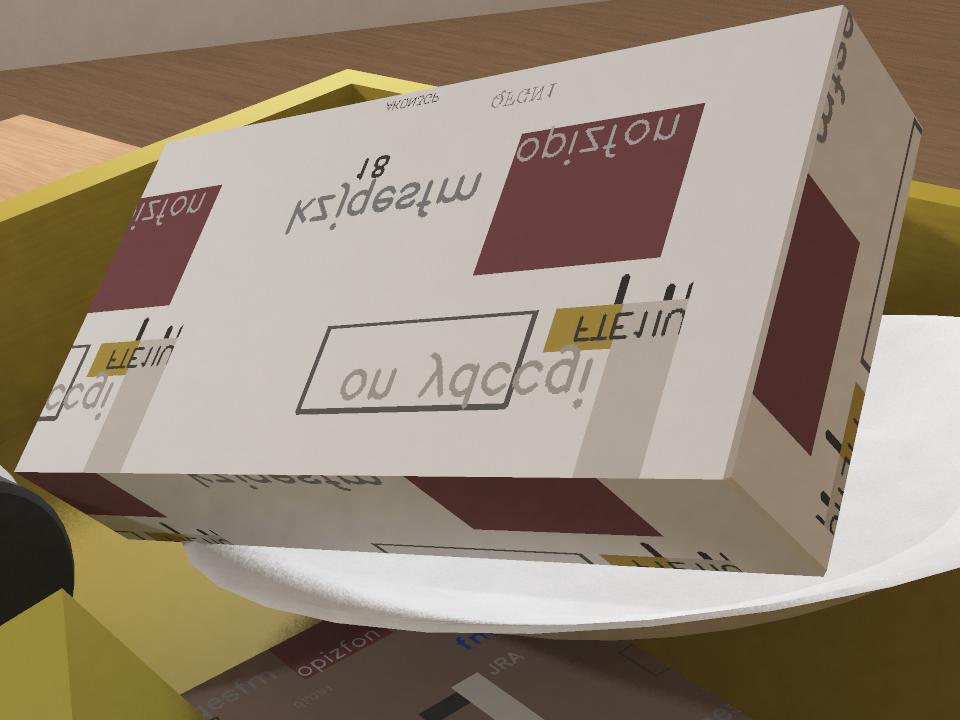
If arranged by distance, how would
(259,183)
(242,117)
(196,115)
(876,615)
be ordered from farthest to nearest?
(196,115)
(242,117)
(876,615)
(259,183)

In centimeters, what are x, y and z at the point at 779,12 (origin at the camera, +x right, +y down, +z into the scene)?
(67.8, -78.7, 349.2)

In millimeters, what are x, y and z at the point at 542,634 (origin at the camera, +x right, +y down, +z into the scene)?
(12, 55, 307)

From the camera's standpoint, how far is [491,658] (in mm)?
344

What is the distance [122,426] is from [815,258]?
153 mm

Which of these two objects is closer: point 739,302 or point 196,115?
point 739,302

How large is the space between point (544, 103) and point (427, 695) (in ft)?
0.424

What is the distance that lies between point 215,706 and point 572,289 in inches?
5.16

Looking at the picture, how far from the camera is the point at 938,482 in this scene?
0.361m

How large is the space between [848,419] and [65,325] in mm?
320

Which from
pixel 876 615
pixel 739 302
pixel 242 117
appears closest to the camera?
pixel 739 302

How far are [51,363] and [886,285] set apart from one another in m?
0.318

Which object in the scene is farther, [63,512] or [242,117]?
[242,117]

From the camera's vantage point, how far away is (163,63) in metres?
3.270

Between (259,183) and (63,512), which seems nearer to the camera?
(259,183)

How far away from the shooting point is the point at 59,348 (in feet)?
1.665

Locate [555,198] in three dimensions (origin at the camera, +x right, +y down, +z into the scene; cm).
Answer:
(1.4, -2.9, 28.1)

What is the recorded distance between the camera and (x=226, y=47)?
3.366 m

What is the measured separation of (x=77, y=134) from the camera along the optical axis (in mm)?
782

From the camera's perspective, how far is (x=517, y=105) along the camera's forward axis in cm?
30.2

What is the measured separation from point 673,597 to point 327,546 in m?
0.072

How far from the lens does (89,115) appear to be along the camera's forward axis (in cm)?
296.8

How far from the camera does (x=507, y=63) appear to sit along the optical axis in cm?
319.7
